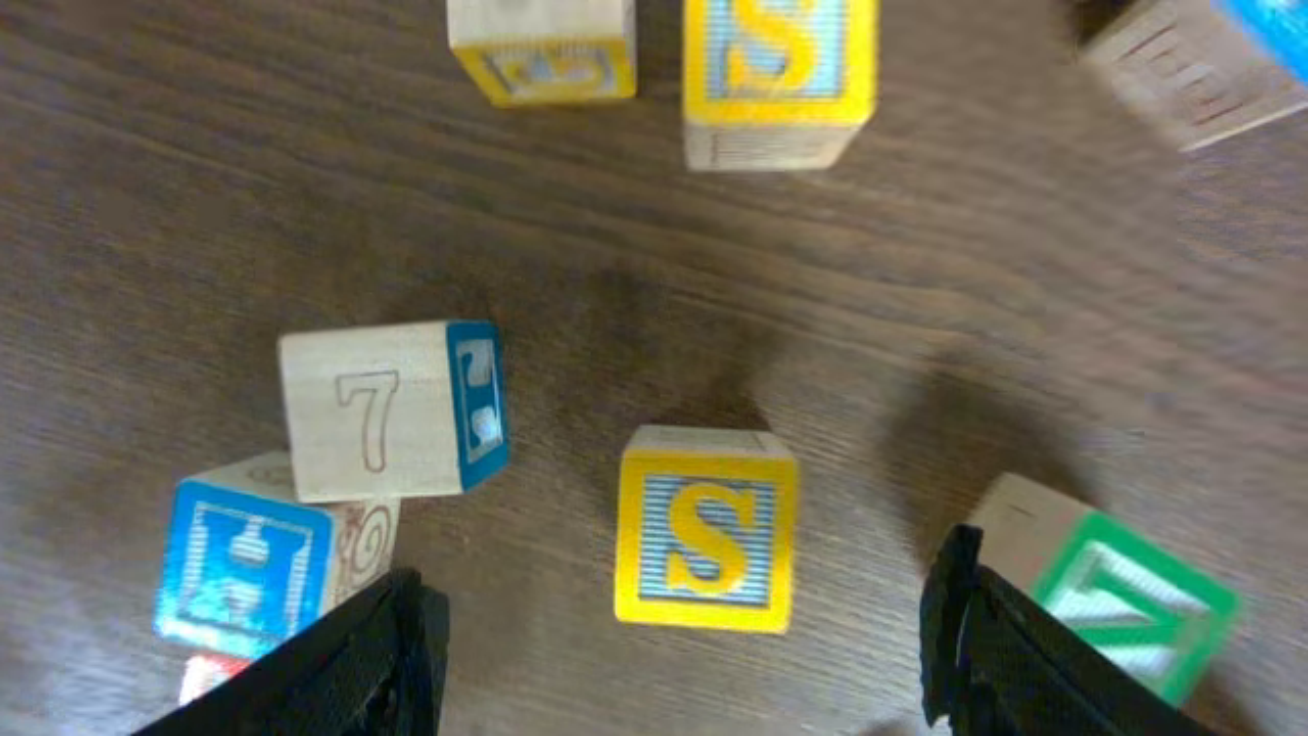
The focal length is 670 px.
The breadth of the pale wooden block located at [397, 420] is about 3.9 cm.
